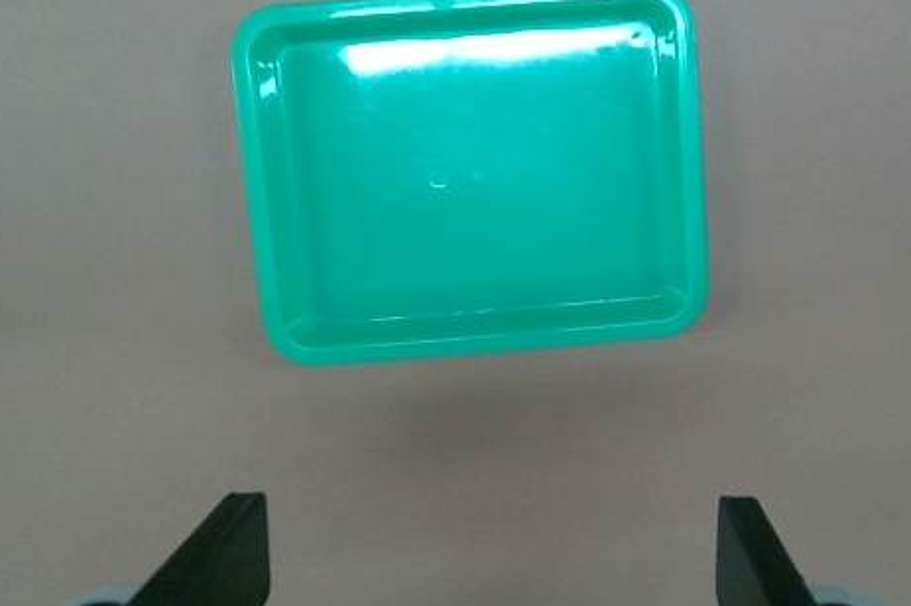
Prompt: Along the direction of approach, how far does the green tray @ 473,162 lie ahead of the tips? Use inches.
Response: 16.9 in

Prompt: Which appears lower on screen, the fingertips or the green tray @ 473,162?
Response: the fingertips

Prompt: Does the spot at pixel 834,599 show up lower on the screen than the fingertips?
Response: yes

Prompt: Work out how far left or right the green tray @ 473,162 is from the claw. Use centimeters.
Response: left: 4.4 cm

